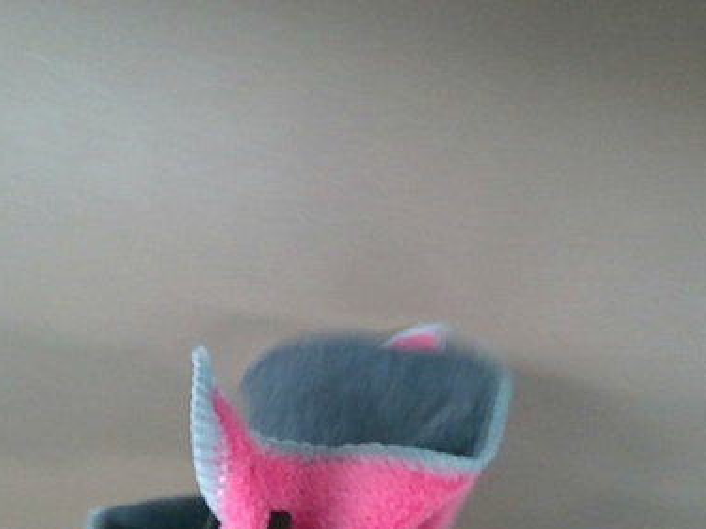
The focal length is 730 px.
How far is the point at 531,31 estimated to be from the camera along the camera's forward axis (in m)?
0.373

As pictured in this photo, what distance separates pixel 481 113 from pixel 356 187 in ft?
0.237

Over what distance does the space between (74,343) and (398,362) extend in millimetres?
178

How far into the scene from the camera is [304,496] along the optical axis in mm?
189

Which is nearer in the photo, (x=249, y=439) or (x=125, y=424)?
(x=249, y=439)

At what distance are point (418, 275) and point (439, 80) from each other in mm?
99

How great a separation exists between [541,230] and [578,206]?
0.072 feet

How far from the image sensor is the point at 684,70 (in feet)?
1.220

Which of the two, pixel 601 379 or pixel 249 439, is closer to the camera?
pixel 249 439

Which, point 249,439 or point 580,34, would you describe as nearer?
point 249,439

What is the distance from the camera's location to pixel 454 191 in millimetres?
375

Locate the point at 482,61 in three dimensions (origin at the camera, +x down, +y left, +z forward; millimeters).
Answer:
(-102, -65, 374)

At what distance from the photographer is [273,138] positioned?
14.82 inches

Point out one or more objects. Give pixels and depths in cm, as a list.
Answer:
- towel (345, 484): 17.9 cm

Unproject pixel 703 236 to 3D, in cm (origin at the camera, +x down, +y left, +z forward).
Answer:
(-1.4, -17.3, 37.3)

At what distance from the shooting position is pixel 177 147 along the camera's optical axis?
37.7 cm

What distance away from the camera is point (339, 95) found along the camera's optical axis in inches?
14.78

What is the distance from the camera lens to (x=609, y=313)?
374 millimetres
